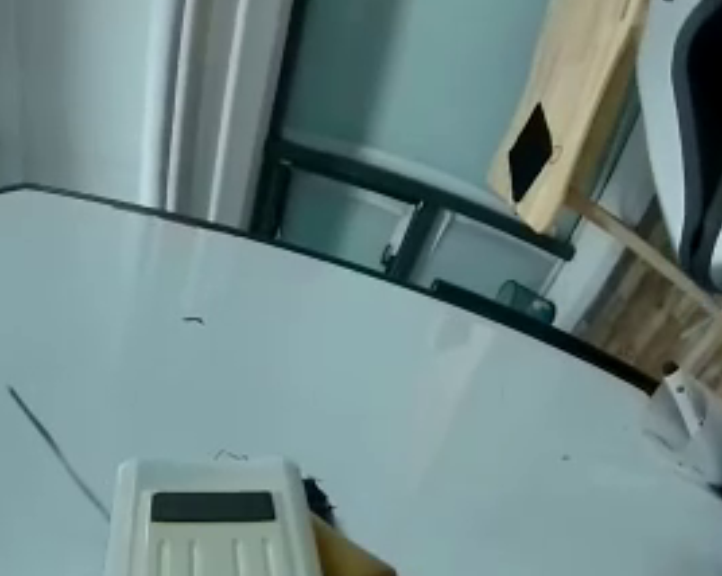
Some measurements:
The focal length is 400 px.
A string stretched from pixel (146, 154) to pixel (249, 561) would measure 5.6 feet.
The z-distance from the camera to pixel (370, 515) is 0.5 feet.
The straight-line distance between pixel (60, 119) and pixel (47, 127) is 0.3 feet.
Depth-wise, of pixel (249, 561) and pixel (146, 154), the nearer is pixel (249, 561).
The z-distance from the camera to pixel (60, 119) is 5.6 feet.
